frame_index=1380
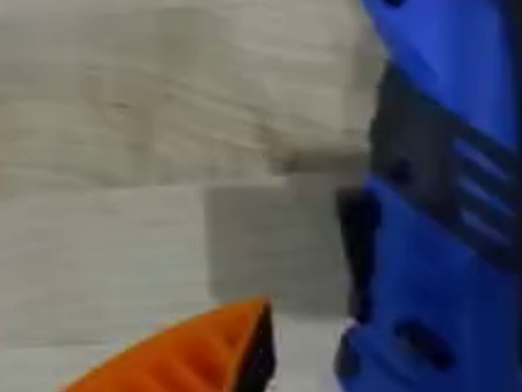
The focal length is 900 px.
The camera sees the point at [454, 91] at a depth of 20.2 cm.
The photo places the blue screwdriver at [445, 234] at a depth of 20.9 cm.
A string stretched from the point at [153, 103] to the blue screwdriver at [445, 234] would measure 9.0 cm.
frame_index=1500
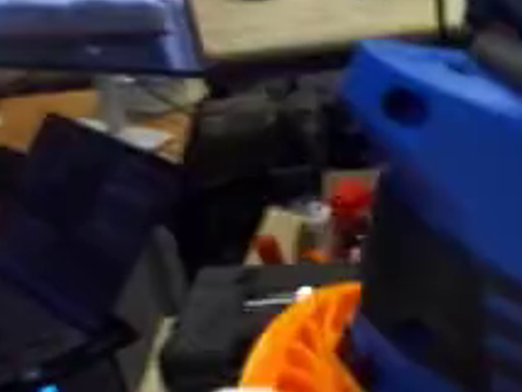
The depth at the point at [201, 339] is 91.4 cm.
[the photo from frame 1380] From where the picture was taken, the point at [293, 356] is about 26.6 cm away.
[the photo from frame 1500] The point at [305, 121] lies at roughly 363.2 cm from the camera.
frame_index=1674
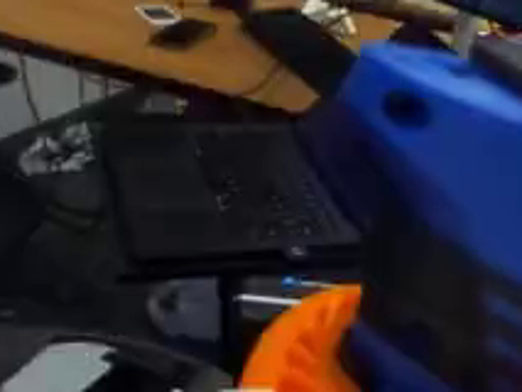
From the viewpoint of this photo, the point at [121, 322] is 246.3 cm away.
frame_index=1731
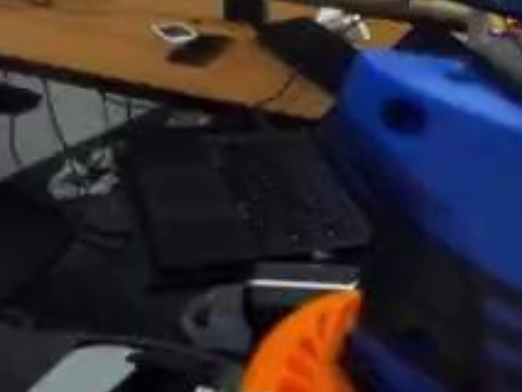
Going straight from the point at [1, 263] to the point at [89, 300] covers 85.1 cm.
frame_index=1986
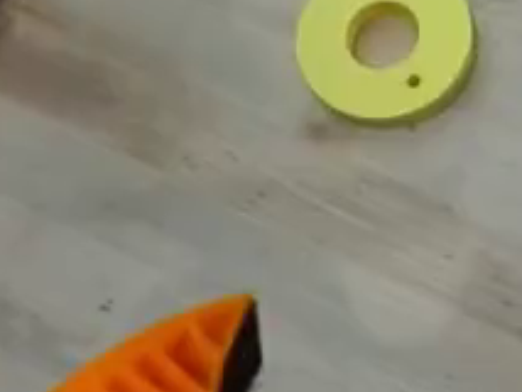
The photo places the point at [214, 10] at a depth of 49.8 cm.
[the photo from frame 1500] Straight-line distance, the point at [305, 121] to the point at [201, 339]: 276.3 cm.
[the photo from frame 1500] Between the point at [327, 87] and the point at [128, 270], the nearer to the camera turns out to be the point at [128, 270].
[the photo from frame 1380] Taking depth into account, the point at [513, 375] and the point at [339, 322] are 5.9 cm apart.
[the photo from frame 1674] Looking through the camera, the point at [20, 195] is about 199.0 cm away.
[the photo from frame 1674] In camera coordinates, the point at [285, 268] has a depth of 91.7 cm.
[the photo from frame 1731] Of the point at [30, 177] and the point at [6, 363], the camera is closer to the point at [6, 363].
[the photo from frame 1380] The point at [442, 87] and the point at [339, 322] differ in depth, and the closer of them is the point at [442, 87].
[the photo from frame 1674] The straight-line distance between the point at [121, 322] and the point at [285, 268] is 161.4 cm.
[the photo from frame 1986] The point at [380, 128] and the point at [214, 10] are 11.5 cm apart.
